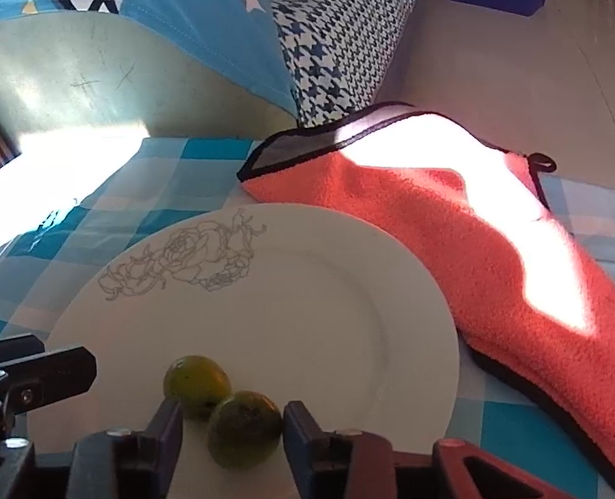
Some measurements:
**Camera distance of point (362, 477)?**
~7.6 cm

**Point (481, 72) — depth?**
~111.4 cm

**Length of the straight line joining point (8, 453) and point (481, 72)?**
~126.7 cm

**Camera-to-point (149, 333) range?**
~23.2 cm

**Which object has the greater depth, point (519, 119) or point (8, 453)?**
Point (519, 119)

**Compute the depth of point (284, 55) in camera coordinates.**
~37.9 cm

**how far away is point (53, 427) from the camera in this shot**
~18.6 cm

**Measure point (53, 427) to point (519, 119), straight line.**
~103.7 cm

